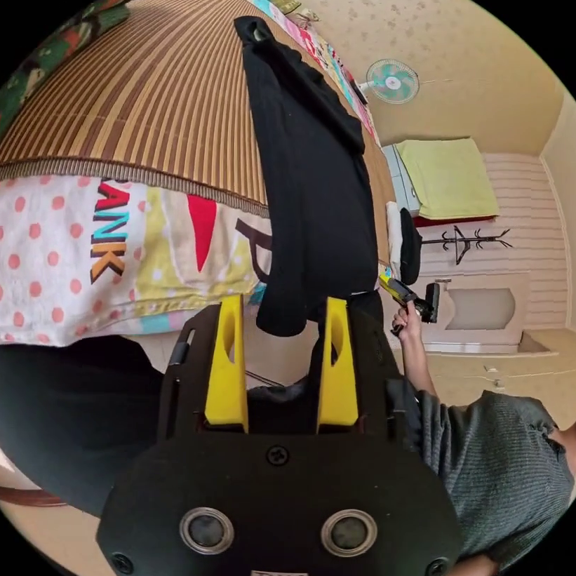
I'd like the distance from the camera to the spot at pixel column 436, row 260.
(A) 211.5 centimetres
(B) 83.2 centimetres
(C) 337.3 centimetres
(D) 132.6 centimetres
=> (A)
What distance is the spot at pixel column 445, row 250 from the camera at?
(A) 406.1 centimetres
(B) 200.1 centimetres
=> (B)
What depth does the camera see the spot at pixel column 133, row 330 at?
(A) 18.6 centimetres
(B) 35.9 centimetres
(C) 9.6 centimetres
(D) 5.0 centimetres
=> (A)
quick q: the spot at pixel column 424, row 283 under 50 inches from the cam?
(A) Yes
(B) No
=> (B)
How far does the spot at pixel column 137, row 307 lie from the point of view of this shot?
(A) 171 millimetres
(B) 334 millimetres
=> (A)
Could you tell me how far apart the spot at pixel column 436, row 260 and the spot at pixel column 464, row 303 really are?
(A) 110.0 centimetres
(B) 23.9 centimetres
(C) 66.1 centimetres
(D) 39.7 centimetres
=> (C)
